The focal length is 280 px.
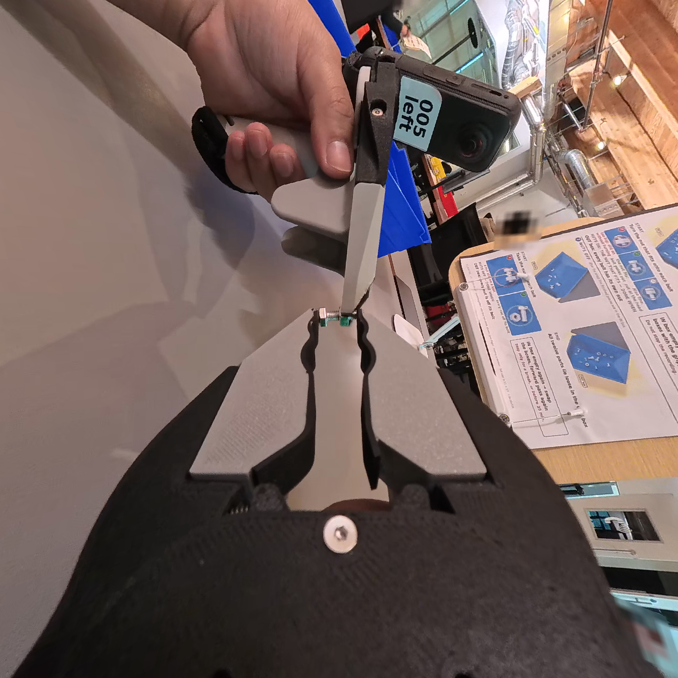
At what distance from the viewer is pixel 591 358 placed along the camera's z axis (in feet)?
1.17

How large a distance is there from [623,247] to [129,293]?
558mm

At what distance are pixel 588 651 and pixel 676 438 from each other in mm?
436

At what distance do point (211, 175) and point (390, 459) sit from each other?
0.26m

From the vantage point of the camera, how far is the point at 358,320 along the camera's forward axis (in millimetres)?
127

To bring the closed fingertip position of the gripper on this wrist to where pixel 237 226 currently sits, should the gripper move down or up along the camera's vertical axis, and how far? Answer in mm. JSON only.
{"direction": "up", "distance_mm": 79}

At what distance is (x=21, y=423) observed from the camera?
10.6 cm

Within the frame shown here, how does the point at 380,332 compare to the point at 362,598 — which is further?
the point at 380,332

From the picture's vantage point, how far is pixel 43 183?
0.13 metres

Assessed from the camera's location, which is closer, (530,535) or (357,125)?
(530,535)

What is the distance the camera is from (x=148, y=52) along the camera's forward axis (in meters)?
0.21

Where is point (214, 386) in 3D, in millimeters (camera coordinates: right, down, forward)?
(-38, 15, 86)

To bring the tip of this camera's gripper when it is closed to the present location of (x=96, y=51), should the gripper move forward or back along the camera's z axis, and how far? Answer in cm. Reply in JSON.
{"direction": "forward", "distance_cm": 2.4}

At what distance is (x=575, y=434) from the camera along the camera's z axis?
0.34 m

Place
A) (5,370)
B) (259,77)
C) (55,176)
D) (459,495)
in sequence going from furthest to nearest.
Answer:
(259,77)
(55,176)
(5,370)
(459,495)

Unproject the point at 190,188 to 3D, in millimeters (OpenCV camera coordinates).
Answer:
(-108, -109, 207)

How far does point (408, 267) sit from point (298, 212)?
0.64m

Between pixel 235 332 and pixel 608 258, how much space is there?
0.49 m

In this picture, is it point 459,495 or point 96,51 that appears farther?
point 96,51

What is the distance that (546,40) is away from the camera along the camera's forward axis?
157.28 inches

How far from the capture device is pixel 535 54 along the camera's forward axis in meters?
4.44

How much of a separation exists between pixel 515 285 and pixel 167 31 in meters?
0.45

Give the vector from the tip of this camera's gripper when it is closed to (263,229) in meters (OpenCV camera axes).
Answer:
(-0.070, -0.089, 0.115)

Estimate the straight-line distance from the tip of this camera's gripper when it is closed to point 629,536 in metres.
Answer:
7.27

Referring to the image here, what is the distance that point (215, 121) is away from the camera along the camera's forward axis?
0.17 meters

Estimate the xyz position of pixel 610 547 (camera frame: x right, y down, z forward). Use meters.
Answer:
(4.454, 3.421, 4.675)

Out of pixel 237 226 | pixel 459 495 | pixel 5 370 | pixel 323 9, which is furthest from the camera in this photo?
pixel 323 9
